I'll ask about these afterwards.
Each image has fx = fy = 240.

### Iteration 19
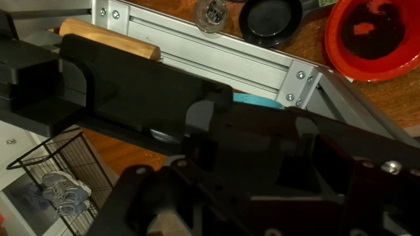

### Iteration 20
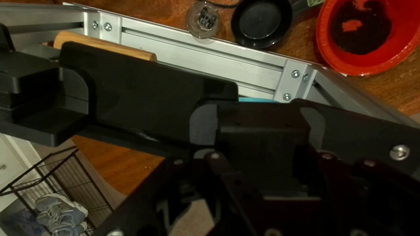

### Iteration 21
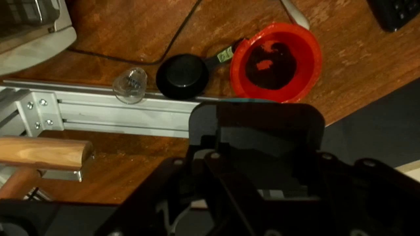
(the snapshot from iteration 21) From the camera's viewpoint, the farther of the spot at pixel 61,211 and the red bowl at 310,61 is the red bowl at 310,61.
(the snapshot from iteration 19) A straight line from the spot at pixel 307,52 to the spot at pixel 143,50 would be 27.2 centimeters long.
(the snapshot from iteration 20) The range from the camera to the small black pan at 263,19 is 39.5 centimeters.
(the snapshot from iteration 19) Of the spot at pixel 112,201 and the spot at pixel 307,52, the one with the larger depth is the spot at pixel 307,52.
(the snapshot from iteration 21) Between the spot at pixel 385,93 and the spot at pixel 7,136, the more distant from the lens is the spot at pixel 385,93.
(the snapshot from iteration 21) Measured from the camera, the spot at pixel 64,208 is 23.1 centimeters away.
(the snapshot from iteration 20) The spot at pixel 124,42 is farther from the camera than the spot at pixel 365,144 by 21.4 centimeters.
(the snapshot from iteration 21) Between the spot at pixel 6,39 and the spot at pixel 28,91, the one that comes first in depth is the spot at pixel 6,39.
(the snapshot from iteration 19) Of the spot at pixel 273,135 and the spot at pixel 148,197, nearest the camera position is the spot at pixel 148,197.
